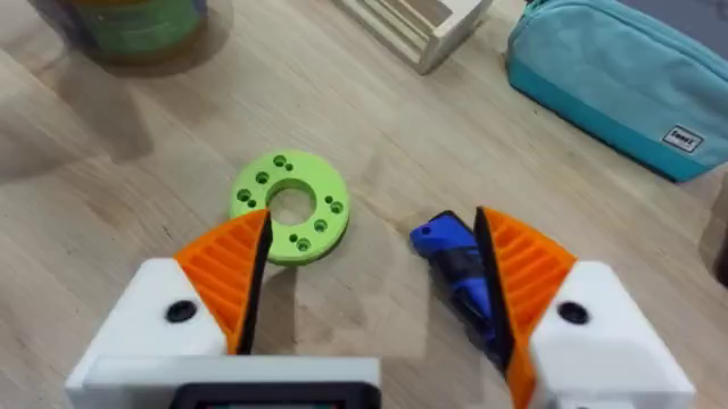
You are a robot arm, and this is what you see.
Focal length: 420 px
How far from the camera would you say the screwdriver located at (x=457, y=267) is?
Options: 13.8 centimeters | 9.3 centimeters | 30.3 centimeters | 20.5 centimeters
30.3 centimeters
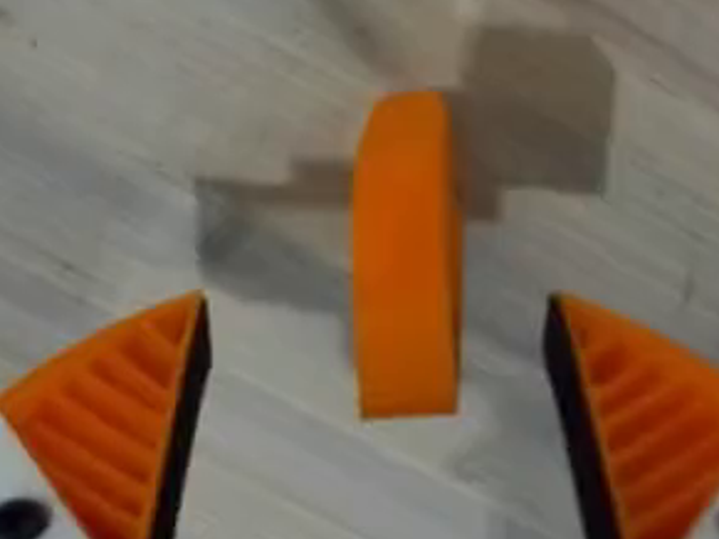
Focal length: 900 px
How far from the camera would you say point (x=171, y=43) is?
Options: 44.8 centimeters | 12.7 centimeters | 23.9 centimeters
23.9 centimeters
